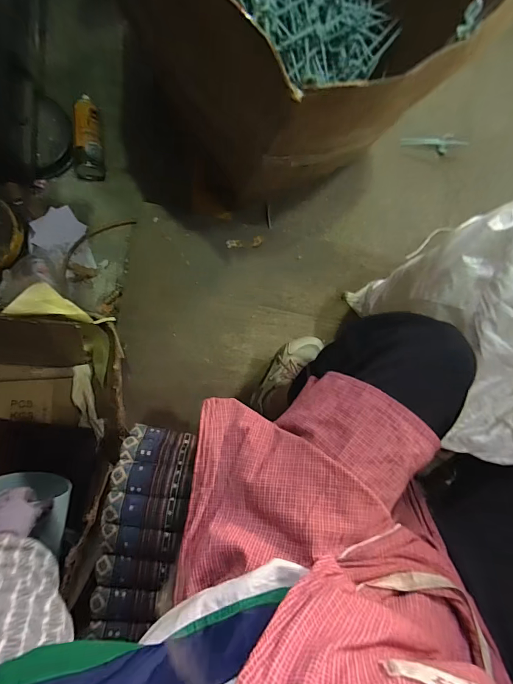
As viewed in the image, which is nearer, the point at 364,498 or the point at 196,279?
the point at 364,498

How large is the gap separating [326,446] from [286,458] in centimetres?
4.4

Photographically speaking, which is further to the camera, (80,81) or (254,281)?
(80,81)

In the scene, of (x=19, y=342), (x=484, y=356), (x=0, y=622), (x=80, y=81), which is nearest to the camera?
(x=0, y=622)

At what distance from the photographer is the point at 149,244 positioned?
772 mm

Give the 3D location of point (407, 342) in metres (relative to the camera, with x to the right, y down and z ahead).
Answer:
(0.171, 0.000, 0.404)

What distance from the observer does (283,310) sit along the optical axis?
81.5 centimetres

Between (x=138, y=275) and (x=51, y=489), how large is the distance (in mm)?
433

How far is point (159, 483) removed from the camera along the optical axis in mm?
449

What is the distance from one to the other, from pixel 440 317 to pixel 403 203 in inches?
25.70

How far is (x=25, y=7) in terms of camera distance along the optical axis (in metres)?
0.82

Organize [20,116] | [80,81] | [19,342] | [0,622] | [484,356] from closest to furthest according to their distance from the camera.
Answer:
[0,622] → [484,356] → [19,342] → [20,116] → [80,81]

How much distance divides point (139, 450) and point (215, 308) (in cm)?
40.4

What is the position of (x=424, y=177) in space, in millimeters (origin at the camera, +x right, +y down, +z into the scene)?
(483, -473, 1028)

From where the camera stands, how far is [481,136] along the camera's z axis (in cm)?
106.7

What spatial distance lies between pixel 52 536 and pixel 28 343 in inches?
13.52

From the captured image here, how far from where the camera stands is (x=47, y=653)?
0.22 meters

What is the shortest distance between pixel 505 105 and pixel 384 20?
51.8 cm

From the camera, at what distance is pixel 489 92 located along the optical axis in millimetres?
1028

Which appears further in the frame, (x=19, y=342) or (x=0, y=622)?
(x=19, y=342)

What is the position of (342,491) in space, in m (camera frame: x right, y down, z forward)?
(0.084, 0.146, 0.351)

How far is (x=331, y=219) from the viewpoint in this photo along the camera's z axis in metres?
0.97

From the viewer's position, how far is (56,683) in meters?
0.21
